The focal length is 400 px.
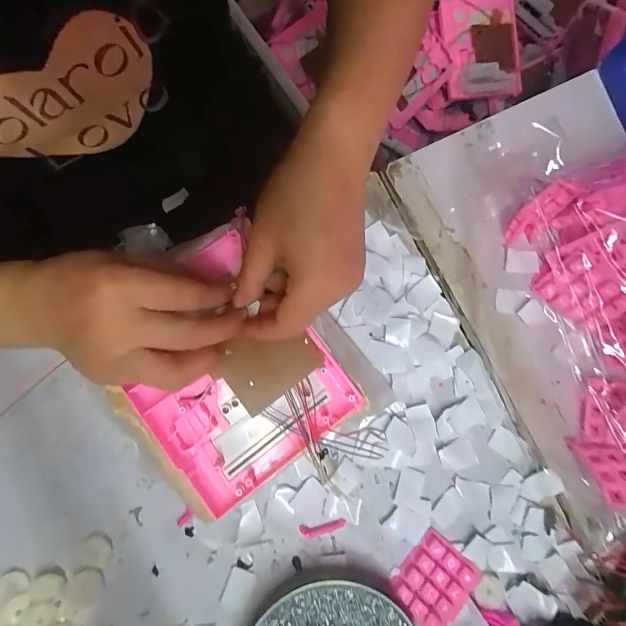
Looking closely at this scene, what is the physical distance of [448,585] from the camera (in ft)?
1.026

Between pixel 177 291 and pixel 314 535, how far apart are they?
223 mm

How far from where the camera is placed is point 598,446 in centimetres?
30.9

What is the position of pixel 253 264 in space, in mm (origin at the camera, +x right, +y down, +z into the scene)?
(-38, -31, 249)

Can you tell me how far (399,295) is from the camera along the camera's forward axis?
1.119 feet

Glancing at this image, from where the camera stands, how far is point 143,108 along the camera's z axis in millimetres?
248

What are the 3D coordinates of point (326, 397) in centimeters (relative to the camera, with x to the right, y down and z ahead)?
(1.0, 6.3, 30.3)

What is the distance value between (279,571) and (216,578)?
0.157 feet

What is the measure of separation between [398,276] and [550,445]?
185 mm

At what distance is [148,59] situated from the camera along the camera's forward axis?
0.717 feet

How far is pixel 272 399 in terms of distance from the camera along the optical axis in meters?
0.296

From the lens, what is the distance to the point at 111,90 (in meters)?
0.220

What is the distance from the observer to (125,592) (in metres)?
0.311

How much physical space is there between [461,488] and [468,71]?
61.5 centimetres

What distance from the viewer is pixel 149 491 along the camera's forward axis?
319 mm

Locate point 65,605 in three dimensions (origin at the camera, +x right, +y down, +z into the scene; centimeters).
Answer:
(-18.2, 21.4, 30.3)

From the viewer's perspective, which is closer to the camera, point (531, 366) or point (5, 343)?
point (5, 343)

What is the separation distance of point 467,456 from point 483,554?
7.6 centimetres

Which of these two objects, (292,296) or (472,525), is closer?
(292,296)

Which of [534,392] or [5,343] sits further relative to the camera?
[534,392]

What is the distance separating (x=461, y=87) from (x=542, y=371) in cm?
51.6
